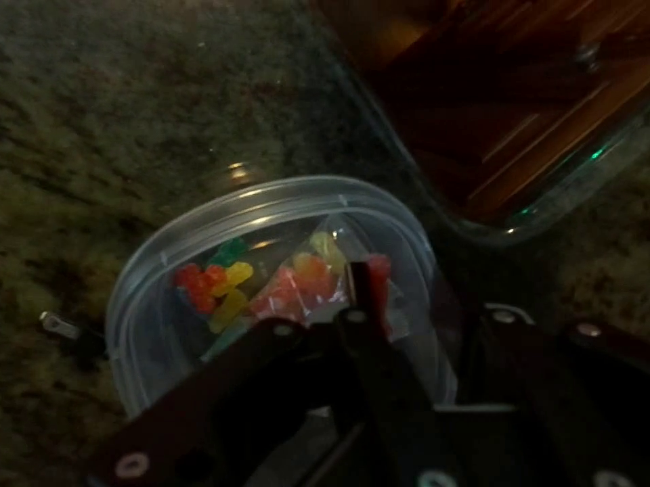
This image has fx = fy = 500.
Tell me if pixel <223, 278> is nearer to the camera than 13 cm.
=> no
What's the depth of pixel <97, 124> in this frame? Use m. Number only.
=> 0.259
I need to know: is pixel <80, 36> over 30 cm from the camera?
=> no
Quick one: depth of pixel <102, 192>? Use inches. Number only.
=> 10.6
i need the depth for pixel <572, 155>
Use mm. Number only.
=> 386
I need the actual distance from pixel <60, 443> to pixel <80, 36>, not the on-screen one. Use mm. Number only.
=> 239
